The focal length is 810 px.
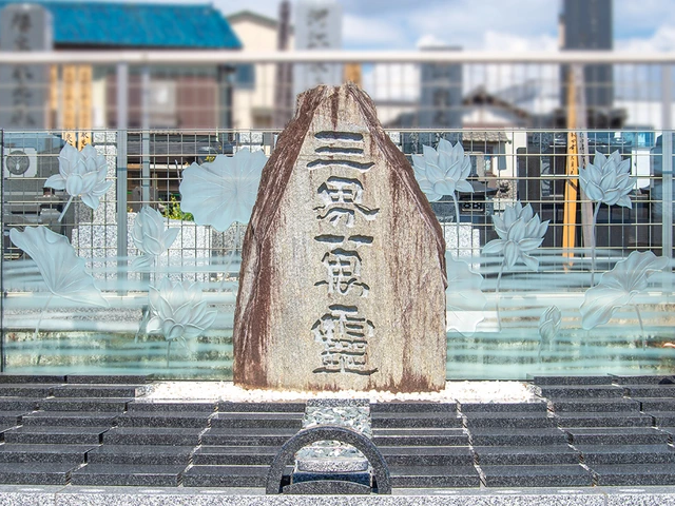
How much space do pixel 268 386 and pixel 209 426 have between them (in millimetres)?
722

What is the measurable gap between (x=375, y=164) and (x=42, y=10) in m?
5.56

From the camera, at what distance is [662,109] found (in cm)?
665

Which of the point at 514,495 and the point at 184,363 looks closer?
the point at 514,495

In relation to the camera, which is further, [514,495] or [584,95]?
[584,95]

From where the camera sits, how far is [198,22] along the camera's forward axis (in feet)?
43.5

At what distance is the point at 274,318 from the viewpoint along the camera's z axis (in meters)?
6.37

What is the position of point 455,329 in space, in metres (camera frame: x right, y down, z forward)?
(1.07, 0.70, 7.37)

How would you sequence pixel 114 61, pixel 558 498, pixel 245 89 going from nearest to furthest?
pixel 558 498 < pixel 114 61 < pixel 245 89

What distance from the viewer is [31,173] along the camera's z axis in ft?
24.4

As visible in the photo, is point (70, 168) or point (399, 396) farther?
point (70, 168)

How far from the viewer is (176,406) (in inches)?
238

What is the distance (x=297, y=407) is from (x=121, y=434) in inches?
49.5

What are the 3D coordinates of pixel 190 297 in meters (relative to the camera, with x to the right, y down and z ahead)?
(-1.34, 0.41, 7.36)

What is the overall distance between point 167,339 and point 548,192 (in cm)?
375

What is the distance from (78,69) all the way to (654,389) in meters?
5.60

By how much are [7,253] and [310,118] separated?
3174 millimetres

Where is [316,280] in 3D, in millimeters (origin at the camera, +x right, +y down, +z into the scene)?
(-162, 220, 6356)

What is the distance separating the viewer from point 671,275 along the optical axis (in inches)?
291

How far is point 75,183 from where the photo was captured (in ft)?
24.3

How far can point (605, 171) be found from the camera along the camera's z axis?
7.36m

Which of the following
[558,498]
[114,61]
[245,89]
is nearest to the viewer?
[558,498]

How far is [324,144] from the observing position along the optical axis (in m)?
6.36
